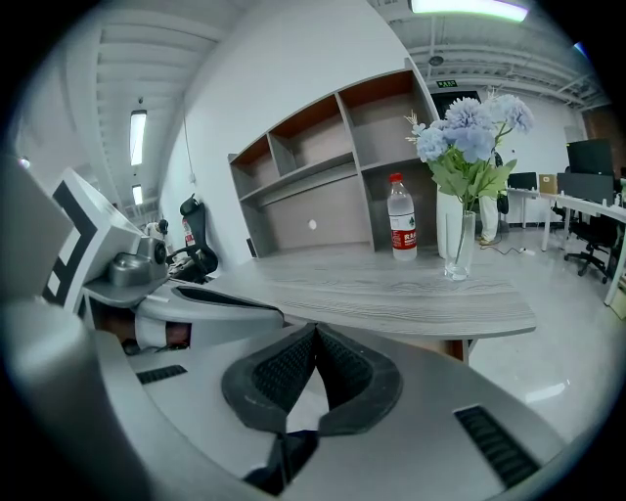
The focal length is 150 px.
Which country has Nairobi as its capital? Kenya
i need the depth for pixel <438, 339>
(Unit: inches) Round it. 6
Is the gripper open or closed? The gripper is closed, with its fingertips together.
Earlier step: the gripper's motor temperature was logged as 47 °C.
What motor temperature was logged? 47 °C
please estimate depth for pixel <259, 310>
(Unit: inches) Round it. 4
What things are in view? Bottle, flowers in a vase, desk, shelves, office chairs, gripper
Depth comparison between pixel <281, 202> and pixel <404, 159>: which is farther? pixel <281, 202>
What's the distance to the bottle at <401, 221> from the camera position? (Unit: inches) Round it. 13
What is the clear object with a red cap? A plastic drink bottle
